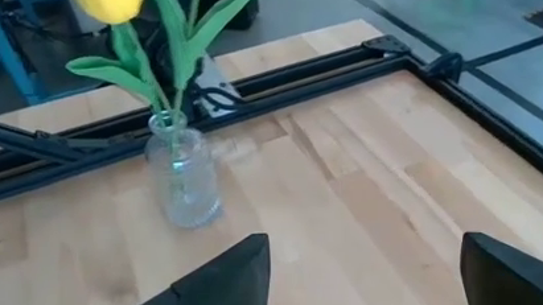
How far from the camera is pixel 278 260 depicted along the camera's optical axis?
0.44 m

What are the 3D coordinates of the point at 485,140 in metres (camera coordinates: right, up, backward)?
(0.289, 0.017, -0.548)

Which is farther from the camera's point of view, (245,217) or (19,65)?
(19,65)

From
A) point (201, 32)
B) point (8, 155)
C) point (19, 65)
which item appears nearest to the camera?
point (201, 32)

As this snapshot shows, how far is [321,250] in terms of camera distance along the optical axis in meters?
0.45

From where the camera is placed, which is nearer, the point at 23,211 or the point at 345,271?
the point at 345,271

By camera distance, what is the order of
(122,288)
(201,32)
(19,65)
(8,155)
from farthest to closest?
(19,65) → (8,155) → (122,288) → (201,32)

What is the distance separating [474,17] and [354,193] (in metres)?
2.65

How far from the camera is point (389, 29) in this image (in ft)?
8.62

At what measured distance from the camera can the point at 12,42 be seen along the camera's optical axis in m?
1.77

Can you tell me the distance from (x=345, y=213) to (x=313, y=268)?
0.269 feet

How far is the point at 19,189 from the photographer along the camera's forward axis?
562 mm

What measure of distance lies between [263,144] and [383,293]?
10.57 inches

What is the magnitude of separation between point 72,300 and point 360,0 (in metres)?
2.92

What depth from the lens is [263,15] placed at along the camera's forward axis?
2891 millimetres

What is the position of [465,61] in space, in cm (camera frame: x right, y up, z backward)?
(107.7, 50.7, -228.8)

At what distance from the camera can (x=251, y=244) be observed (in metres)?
0.10

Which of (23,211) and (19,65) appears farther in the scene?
(19,65)

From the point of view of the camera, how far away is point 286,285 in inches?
16.49

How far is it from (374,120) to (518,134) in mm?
194

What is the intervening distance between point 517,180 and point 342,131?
23.4cm

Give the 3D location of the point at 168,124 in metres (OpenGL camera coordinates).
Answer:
(-0.097, 0.026, -0.427)

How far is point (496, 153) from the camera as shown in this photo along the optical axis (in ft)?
1.73
